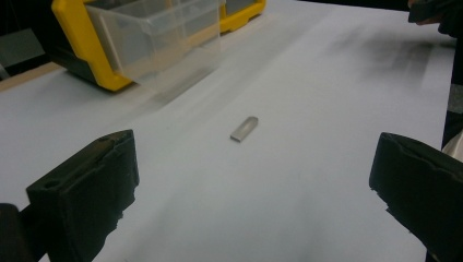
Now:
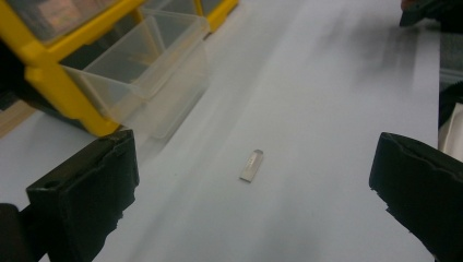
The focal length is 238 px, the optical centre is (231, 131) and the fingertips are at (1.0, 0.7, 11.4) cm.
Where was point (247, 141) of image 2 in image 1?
[244, 109]
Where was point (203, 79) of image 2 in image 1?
[214, 58]
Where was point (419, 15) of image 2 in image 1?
[428, 12]
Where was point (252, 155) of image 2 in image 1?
[247, 121]
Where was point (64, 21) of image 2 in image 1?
out of view
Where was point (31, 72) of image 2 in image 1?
[57, 2]
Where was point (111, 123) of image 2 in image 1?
[119, 78]
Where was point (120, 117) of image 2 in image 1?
[130, 75]
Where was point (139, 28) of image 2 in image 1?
out of view
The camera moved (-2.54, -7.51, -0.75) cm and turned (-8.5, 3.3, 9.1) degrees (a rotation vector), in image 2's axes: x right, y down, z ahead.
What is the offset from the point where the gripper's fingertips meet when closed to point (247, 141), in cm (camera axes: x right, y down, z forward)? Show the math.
Same point in image 1: (244, 109)
Lens distortion: small
Without the rotation = (244, 109) rotated by (8.5, -3.3, -9.1) degrees = (224, 72)
Parallax in y = 72 - 141 = -69 px
Pixels from centre = 72 - 131 = -59 px
Depth = (focal length * move down - pixels from centre * move ahead) / parallax = (238 * (-7.51) - (-59) * (-0.75)) / (-69) = (-1787.38 - 44.25) / (-69) = -1831.63 / (-69) = 26.5 cm
Right of the camera = (x - centre x) * depth / focal length = (247 - 231) * 26.5 / 238 = 1.8 cm
Down from the camera = (y - centre y) * depth / focal length = (141 - 131) * 26.5 / 238 = 1.1 cm
Offset = (right, down, depth) - fingertips = (1.8, 1.1, 26.5) - (1.0, 0.7, 11.4) = (0.8, 0.4, 15.1) cm
Between the fingers? no
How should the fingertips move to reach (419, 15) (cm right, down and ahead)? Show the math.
Same point in image 1: (428, 12)
Lens distortion: small
Without the rotation = (428, 12) rotated by (8.5, -3.3, -9.1) degrees = (399, -61)
Parallax in y = -61 - 15 = -76 px
Pixels from centre = -61 - 131 = -192 px
Depth = (focal length * move down - pixels from centre * move ahead) / parallax = (238 * (-7.51) - (-192) * (-0.75)) / (-76) = (-1787.38 - 144) / (-76) = -1931.38 / (-76) = 25.4 cm
Right of the camera ~ 20.3 cm
Down from the camera ~ -12.5 cm
Offset = (right, down, depth) - fingertips = (20.3, -12.5, 25.4) - (1.0, 0.7, 11.4) = (19.3, -13.2, 14.0) cm
Between the fingers? no
